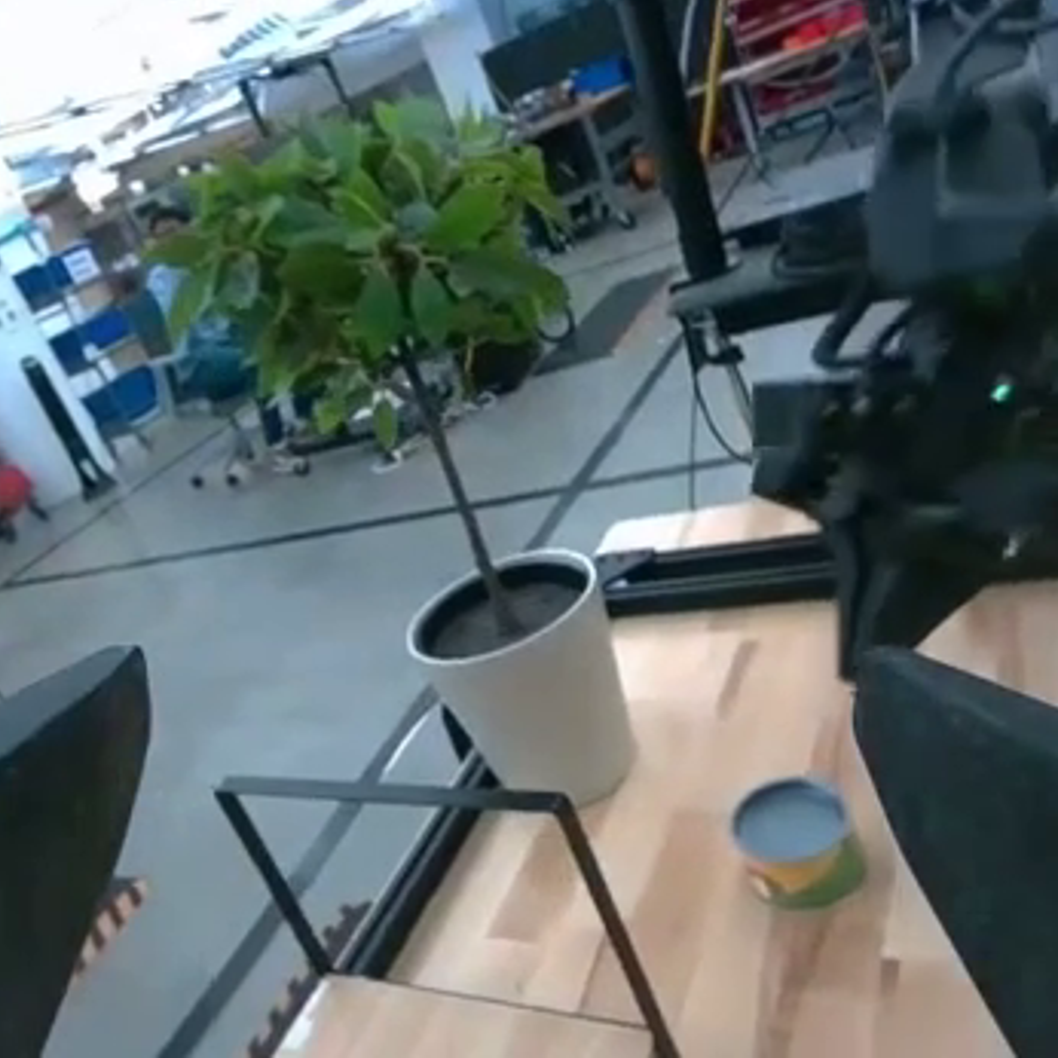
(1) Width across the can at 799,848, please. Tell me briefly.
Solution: Best guess: 0.056 meters.
